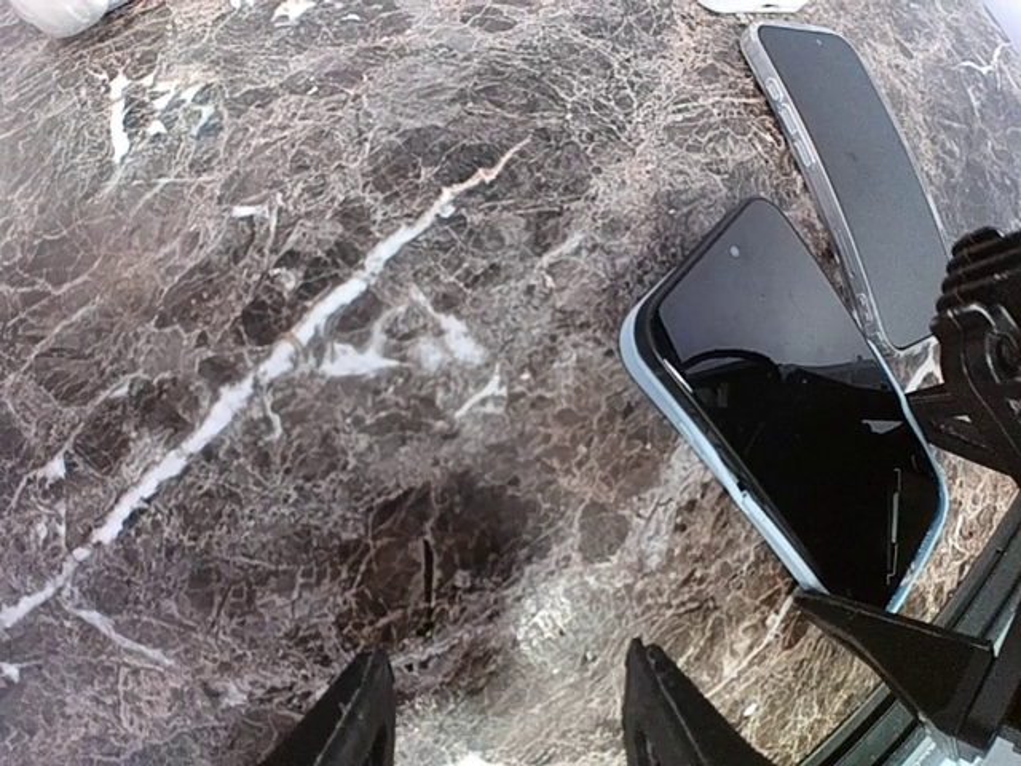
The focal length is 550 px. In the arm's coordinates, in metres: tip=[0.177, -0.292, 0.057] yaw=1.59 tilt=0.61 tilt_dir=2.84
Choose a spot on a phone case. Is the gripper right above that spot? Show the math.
Phone case: at (849, 259)
Spot straight below the gripper: (470, 614)
Offset right in the picture: about 0.142 m
Offset up in the picture: about 0.110 m
Picture right, in the arm's axes = (cos(yaw), sin(yaw)) = (cos(1.59), sin(1.59)) = (-0.019, 1.000)
Picture up, in the arm's axes = (-sin(yaw), cos(yaw)) = (-1.000, -0.019)
Move = offset right * picture right + offset up * picture up = 0.142 * (-0.019, 1.000) + 0.110 * (-1.000, -0.019) = (-0.113, 0.140) m
Goal = tip + move = (0.177, -0.292) + (-0.113, 0.140) = (0.064, -0.152) m
Distance to move = sqrt((-0.113)^2 + 0.140^2) = 0.180 m
Lined up (within 0.02 m)? 0.180 >= 0.02, so no
